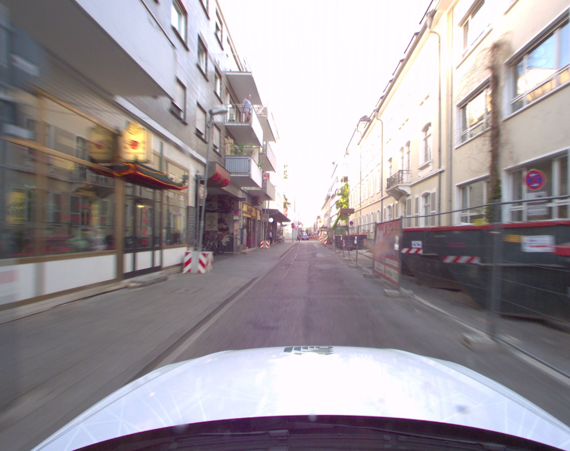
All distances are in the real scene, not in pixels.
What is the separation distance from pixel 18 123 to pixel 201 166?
35.1 feet

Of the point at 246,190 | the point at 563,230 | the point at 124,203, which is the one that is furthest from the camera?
the point at 246,190

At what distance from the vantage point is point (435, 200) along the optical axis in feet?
53.2

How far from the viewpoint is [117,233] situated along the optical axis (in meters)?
7.49

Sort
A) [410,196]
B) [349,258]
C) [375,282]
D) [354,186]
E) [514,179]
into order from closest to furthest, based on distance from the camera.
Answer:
[375,282] < [514,179] < [349,258] < [410,196] < [354,186]

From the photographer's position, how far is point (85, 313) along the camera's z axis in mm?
5377

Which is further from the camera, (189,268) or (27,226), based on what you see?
(189,268)

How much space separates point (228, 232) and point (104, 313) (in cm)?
1544

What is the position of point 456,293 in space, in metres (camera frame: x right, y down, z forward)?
(4.62, 1.81, 7.78)

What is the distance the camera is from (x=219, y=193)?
20753mm

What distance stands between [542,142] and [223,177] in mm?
12547

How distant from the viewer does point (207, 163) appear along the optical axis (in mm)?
11632

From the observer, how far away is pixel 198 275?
404 inches

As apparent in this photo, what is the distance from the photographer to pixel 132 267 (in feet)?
26.5

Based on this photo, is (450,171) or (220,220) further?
(220,220)

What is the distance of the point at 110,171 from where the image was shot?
7.41m

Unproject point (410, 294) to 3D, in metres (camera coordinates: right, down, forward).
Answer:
(3.10, 1.70, 7.24)

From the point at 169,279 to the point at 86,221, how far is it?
9.27 ft

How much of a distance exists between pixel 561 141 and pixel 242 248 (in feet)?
57.2

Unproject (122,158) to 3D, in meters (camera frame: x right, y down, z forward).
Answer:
(-3.90, -1.59, 7.57)

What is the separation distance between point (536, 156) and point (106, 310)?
12.3m

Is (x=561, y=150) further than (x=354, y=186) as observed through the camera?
No

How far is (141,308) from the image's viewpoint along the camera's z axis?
5.81m
